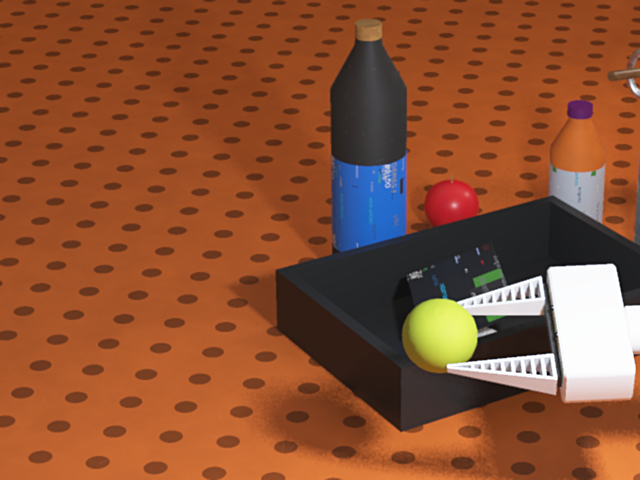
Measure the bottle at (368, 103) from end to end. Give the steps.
Real span ≈ 26.2 cm
Edges: (368, 19), (368, 244)
Span in the image = 244 - 19 = 225 px
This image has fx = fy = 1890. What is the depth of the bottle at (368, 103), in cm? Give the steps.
Depth = focal length · real span / span in the image = 1890 · 26.2 / 225 = 220.1 cm
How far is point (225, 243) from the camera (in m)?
2.332
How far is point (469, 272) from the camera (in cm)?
209.3
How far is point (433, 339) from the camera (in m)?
1.698
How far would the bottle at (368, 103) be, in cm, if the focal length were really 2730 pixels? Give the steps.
Depth = focal length · real span / span in the image = 2730 · 26.2 / 225 = 317.9 cm
